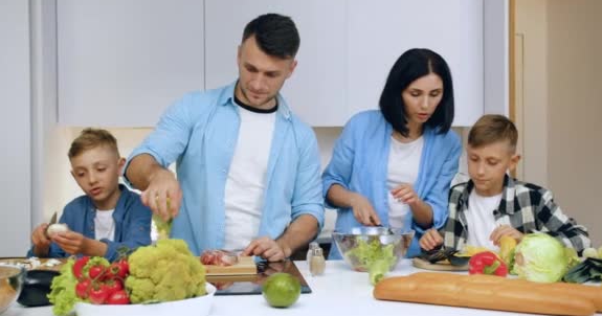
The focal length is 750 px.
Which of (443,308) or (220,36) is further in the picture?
(220,36)

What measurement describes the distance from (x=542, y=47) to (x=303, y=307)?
19.1 ft

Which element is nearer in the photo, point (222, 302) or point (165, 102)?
point (222, 302)

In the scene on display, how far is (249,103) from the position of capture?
99.6 inches

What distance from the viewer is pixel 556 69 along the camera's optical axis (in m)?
6.74

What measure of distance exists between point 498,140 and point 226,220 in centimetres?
93

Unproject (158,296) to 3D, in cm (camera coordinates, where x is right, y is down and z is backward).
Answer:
(-27, 27, -145)

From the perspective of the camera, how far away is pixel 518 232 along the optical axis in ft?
7.16

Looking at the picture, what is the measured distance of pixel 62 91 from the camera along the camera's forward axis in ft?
12.1

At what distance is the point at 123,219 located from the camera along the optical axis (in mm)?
2533

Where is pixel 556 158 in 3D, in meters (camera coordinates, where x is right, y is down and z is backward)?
(2.28, 0.00, -6.72)

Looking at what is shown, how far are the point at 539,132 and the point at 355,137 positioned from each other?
4625mm

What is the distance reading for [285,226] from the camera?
8.27ft

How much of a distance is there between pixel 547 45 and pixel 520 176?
1233 millimetres

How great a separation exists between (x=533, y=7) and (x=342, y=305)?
231 inches

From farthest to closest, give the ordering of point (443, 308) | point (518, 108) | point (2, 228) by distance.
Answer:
point (518, 108) > point (2, 228) > point (443, 308)

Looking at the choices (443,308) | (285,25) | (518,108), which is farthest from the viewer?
(518,108)

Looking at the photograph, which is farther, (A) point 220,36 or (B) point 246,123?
(A) point 220,36

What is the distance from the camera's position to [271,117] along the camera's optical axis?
101 inches

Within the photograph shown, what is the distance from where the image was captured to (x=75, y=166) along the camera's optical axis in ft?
8.37

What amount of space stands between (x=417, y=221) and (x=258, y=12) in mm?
1617

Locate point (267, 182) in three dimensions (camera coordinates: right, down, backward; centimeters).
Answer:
(-11, 8, -249)

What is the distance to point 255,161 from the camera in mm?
2514
